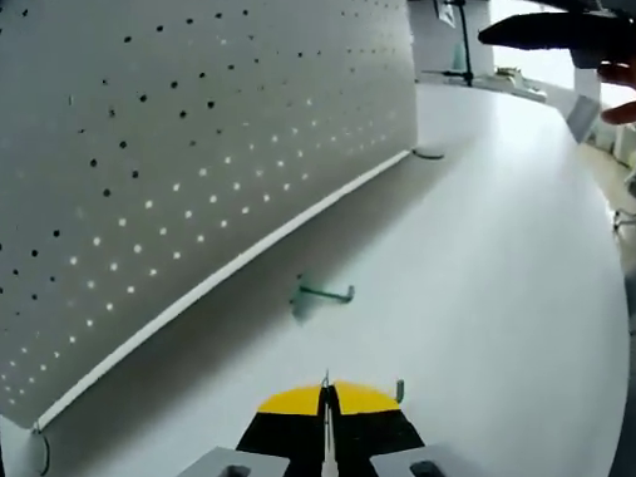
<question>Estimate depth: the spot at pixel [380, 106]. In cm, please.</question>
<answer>~33.0 centimeters.</answer>
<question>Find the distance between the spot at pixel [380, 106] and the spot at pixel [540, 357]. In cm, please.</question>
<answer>~34.2 centimeters.</answer>
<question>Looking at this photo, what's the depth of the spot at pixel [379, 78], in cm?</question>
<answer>~30.8 centimeters.</answer>
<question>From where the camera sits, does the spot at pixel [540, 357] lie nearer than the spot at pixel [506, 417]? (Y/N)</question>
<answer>N.</answer>
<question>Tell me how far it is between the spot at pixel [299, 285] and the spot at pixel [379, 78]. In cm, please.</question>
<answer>~28.9 centimeters.</answer>
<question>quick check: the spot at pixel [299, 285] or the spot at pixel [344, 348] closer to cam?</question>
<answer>The spot at pixel [344, 348].</answer>
